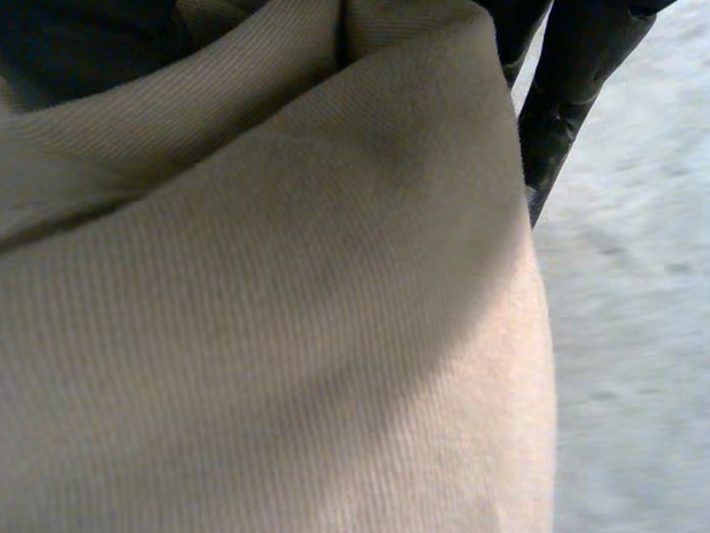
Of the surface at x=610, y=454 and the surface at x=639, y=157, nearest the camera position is the surface at x=610, y=454.
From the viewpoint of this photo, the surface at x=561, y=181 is 51 centimeters away.
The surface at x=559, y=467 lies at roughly 42 centimeters from the camera.
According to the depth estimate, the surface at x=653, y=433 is 42 centimeters from the camera.
